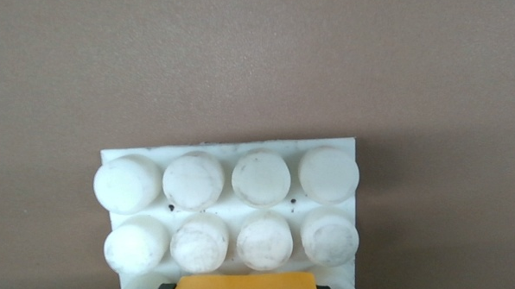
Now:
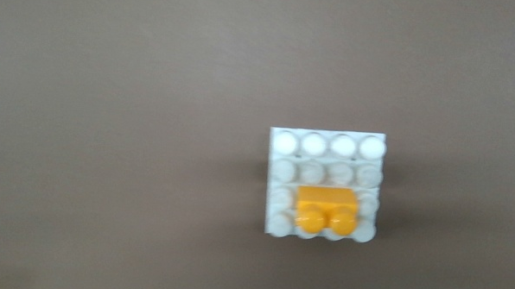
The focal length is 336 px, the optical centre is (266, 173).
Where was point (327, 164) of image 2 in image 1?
[233, 220]
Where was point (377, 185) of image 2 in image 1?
[349, 259]
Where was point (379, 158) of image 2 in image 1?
[348, 194]
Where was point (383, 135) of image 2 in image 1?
[351, 143]
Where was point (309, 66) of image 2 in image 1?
[163, 1]
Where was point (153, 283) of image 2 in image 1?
out of view
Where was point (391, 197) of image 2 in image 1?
[383, 268]
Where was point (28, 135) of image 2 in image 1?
out of view
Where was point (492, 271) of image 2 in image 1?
out of view
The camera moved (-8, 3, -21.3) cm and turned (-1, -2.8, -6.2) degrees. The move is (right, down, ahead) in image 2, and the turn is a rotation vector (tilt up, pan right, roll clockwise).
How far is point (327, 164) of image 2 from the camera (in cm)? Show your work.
Match in image 1: (233, 220)
Lens distortion: small
Without the rotation = (233, 220) rotated by (1, 2.8, 6.2) degrees = (245, 211)
Shift in x = 245 - 327 = -82 px
Pixels from centre = 245 - 266 = -21 px
Depth = (focal length * move right - pixels from centre * move ahead) / shift = (336 * (-8) - (-21) * (-21.3)) / (-82) = (-2688 - 447.3) / (-82) = -3135.3 / (-82) = 38.2 cm
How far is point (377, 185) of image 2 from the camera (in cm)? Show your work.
Match in image 1: (349, 259)
Lens distortion: small
Without the rotation = (349, 259) rotated by (1, 2.8, 6.2) degrees = (357, 263)
Shift in y = 263 - 185 = 78 px
Pixels from centre = 263 - 173 = 90 px
Depth = (focal length * move down - pixels from centre * move ahead) / shift = (336 * 3 - 90 * (-21.3)) / 78 = (1008 - (-1917)) / 78 = 2925 / 78 = 37.5 cm
